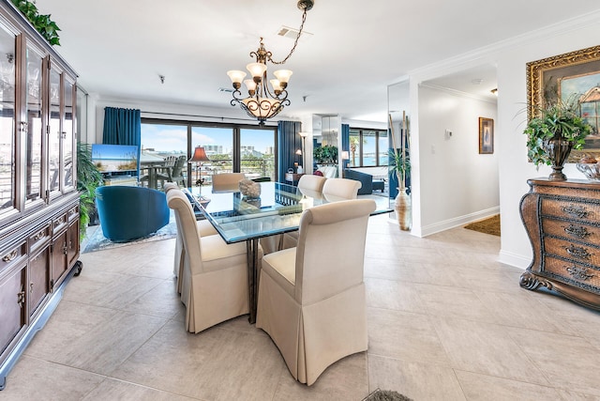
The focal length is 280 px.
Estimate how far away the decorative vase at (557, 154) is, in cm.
230.5
